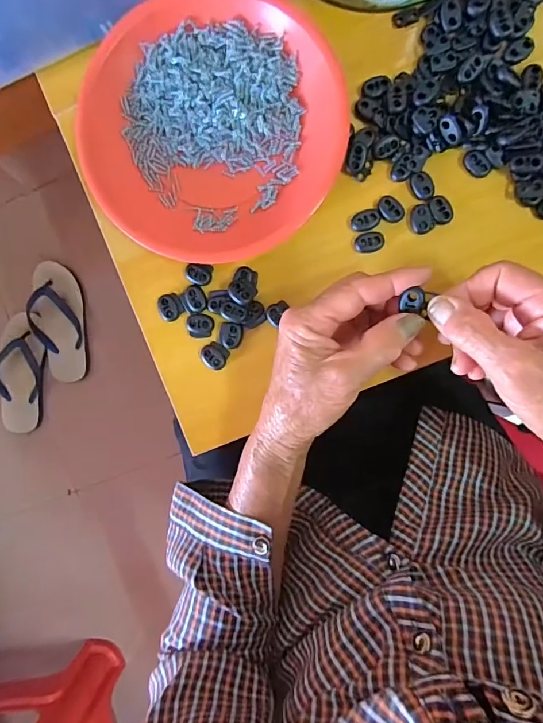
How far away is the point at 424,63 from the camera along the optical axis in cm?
31.4

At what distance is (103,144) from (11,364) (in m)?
0.65

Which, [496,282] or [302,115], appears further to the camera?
[302,115]

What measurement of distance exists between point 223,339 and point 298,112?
0.598 feet

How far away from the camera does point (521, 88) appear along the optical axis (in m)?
0.31

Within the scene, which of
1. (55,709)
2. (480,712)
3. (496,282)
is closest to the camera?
(480,712)

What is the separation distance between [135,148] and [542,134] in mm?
299

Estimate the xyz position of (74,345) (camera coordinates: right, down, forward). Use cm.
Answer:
(-38.5, -3.4, 84.5)

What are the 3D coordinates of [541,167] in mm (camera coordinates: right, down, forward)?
(192, -138, 307)

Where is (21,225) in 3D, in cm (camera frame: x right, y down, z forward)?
(-53.4, -29.2, 91.0)

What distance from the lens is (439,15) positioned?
0.31 meters

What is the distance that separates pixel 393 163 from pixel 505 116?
7.9 centimetres

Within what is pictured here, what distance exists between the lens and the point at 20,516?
2.948ft

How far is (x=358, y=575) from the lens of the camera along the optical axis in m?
0.33

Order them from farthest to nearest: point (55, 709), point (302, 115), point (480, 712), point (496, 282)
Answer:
point (55, 709), point (302, 115), point (496, 282), point (480, 712)

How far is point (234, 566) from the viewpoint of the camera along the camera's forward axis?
32.1cm

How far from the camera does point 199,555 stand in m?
0.33

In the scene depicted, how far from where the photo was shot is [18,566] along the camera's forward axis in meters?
0.90

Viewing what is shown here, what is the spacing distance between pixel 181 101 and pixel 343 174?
0.444 feet

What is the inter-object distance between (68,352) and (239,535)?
0.66 m

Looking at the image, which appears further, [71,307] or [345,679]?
[71,307]

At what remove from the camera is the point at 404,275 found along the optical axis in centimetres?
26.6
